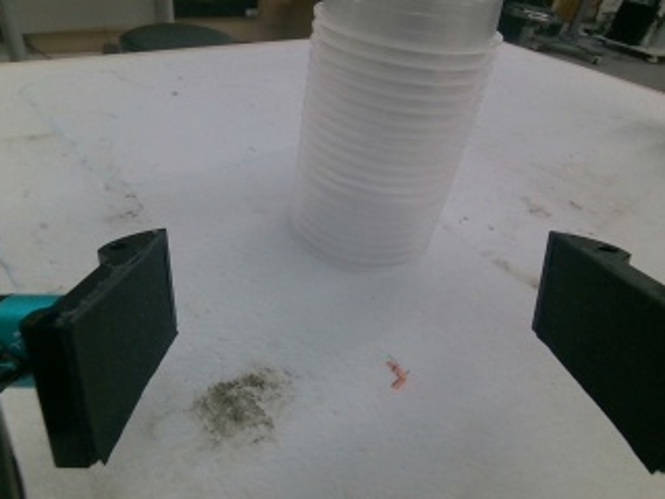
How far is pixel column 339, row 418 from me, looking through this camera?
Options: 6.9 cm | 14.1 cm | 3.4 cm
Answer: 14.1 cm
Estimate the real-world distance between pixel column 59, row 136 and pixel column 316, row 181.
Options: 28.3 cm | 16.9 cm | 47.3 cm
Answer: 16.9 cm
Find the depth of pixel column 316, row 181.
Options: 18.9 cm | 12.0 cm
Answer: 18.9 cm
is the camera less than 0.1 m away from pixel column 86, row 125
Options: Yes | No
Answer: No
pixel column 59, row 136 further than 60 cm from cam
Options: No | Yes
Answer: No
